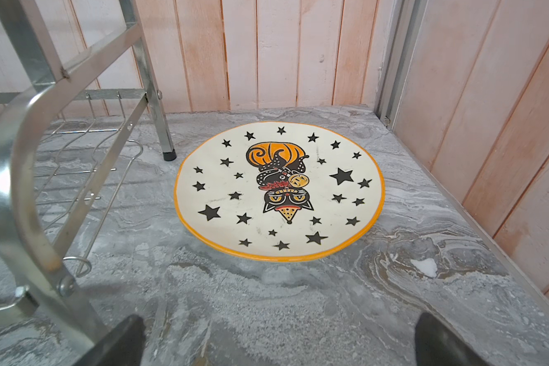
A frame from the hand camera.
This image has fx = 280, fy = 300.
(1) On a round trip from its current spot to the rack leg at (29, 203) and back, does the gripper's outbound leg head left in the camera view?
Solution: Yes.
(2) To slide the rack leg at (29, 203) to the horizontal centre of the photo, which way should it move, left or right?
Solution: Right.
